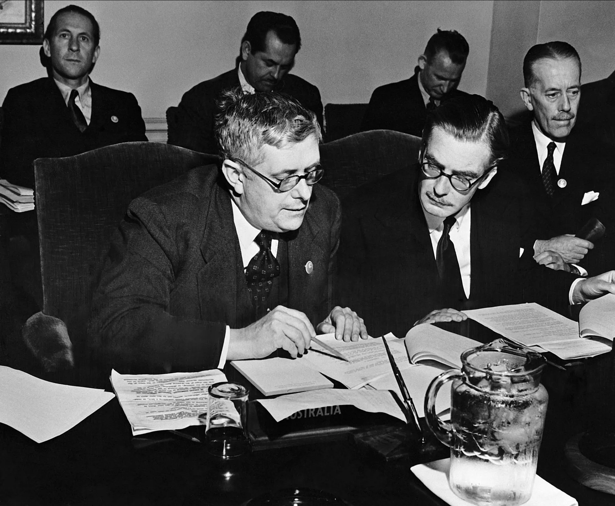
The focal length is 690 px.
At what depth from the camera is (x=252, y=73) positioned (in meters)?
2.37

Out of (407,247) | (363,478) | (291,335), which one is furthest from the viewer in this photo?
(407,247)

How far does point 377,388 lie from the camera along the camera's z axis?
1114mm

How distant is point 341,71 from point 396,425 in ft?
5.52

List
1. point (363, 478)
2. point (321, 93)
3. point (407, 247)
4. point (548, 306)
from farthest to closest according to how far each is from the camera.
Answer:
point (321, 93) → point (407, 247) → point (548, 306) → point (363, 478)

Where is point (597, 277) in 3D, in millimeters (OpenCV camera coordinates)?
(763, 65, 1822)

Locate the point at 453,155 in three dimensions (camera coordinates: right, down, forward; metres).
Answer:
(0.38, -0.25, 1.81)

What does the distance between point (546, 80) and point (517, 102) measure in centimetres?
11

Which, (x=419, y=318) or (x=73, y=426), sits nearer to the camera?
(x=73, y=426)

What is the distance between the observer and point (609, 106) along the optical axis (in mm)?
2092

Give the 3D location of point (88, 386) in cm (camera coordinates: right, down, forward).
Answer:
(-35, 21, 110)

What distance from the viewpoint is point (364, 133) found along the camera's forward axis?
2051 mm

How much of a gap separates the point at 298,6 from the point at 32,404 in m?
1.78

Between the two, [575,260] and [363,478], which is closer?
[363,478]

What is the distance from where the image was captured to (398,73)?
8.01 feet

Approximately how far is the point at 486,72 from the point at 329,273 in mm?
975

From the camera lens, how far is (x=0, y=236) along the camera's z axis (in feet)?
6.47

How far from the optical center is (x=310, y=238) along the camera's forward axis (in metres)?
1.76

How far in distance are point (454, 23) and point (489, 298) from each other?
1.09 meters

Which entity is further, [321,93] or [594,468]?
[321,93]

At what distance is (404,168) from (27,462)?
1.40 metres

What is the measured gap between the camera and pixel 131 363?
1222mm

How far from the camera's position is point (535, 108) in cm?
212
